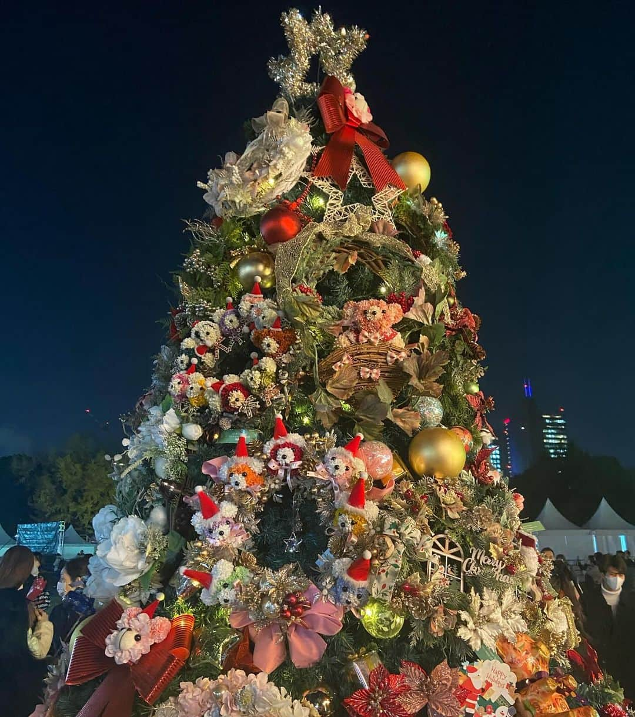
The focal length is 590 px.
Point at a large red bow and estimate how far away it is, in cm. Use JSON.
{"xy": [348, 139], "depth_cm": 179.7}
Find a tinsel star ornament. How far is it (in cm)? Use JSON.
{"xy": [312, 45], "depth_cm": 189.5}
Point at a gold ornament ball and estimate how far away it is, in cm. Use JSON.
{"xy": [436, 453], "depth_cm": 143.6}
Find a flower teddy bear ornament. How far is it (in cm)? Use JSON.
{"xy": [370, 322], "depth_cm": 147.9}
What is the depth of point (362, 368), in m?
1.487
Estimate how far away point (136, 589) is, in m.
1.362
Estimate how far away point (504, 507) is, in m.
1.534
